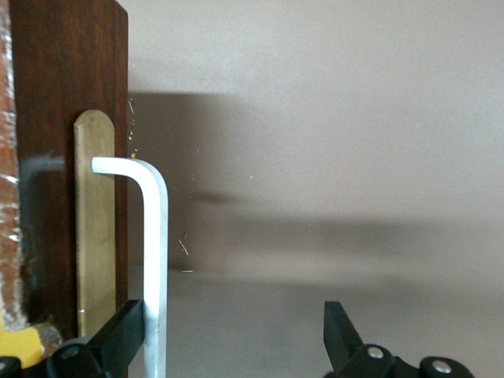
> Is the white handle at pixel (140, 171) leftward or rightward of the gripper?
left
